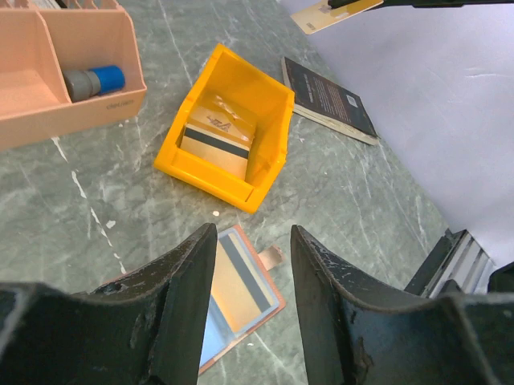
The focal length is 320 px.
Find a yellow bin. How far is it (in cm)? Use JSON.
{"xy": [229, 76], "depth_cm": 41.0}
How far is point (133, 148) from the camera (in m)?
0.34
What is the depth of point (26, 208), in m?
0.26
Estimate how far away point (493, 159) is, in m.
0.60
